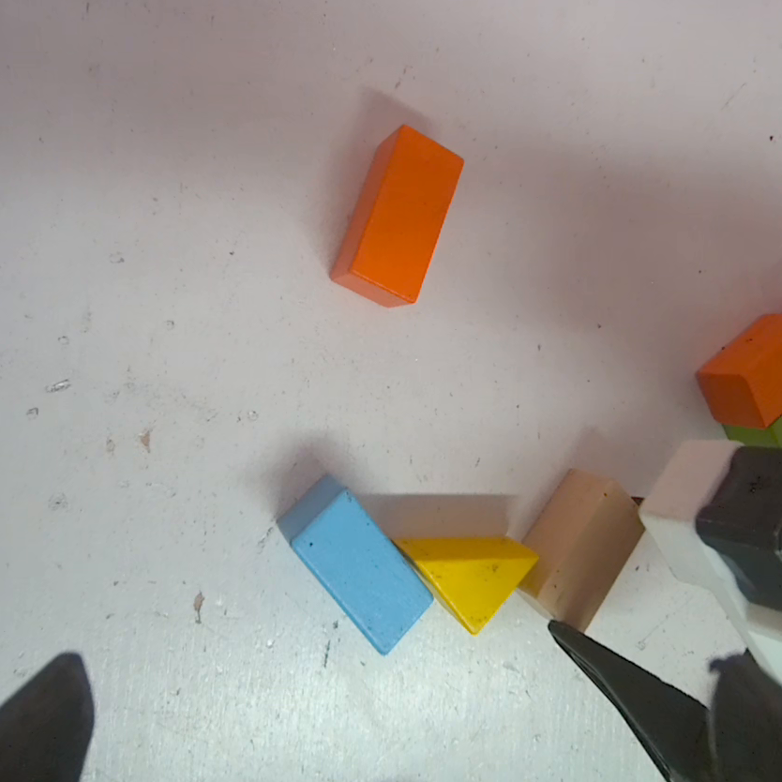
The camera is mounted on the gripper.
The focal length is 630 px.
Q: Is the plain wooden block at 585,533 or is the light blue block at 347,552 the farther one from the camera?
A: When the plain wooden block at 585,533 and the light blue block at 347,552 are compared by camera distance, the farther is the plain wooden block.
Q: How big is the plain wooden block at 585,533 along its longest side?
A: The physical length of the plain wooden block at 585,533 comes to roughly 5.9 cm.
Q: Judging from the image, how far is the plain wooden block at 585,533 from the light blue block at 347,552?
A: From the plain wooden block at 585,533 to the light blue block at 347,552 it is 10.5 cm.
